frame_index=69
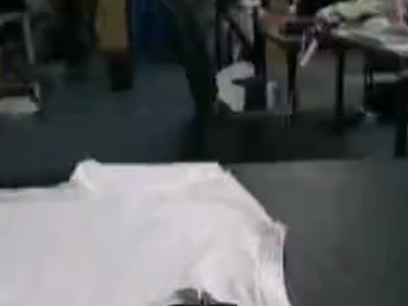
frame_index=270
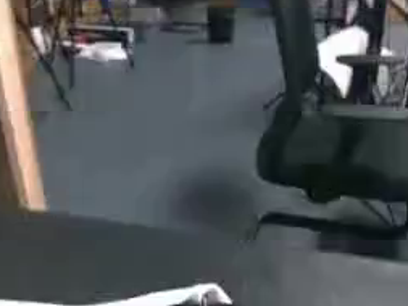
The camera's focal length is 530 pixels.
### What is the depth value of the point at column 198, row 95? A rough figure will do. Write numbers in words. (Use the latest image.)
Three hundred eighty centimetres

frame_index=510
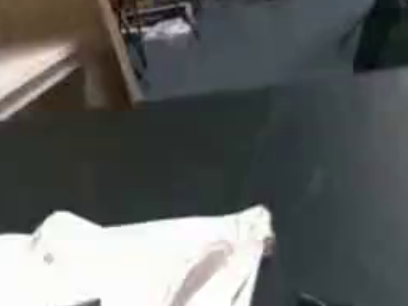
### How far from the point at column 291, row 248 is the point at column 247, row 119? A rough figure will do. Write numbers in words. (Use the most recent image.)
Twenty-three centimetres

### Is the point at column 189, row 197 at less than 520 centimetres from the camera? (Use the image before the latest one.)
Yep

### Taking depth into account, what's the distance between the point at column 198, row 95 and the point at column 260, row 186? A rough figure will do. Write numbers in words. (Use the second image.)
One hundred forty-five centimetres

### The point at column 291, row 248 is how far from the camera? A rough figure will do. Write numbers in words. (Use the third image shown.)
Thirty-three centimetres

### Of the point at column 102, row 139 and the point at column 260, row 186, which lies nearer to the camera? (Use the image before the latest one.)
The point at column 260, row 186

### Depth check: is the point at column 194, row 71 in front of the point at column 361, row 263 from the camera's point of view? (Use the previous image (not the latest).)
Nope

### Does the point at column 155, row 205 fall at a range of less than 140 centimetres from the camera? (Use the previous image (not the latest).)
Nope

